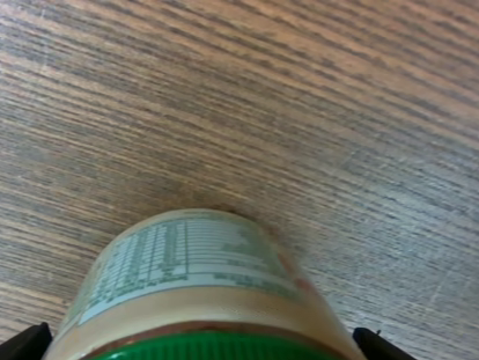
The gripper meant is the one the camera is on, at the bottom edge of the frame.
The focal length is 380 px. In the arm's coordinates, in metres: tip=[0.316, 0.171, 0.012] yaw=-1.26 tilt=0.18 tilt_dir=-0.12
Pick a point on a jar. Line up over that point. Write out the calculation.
Jar: at (193, 266)
Going straight down, the gripper lands at: (194, 299)
Gap right in the image: about -0.002 m
Gap up in the image: about 0.027 m
Image right, in the arm's axes = (cos(yaw), sin(yaw)) = (cos(-1.26), sin(-1.26)) = (0.306, -0.952)
Image up, in the arm's axes = (-sin(yaw), cos(yaw)) = (0.952, 0.306)
Move = gap right * image right + gap up * image up = -0.002 * (0.306, -0.952) + 0.027 * (0.952, 0.306) = (0.025, 0.010) m
Target = tip + move = (0.316, 0.171) + (0.025, 0.010) = (0.341, 0.181) m
Length of the move = sqrt(0.025^2 + 0.010^2) = 0.027 m
Lined up already (within 0.02 m)? 0.027 >= 0.02, so no
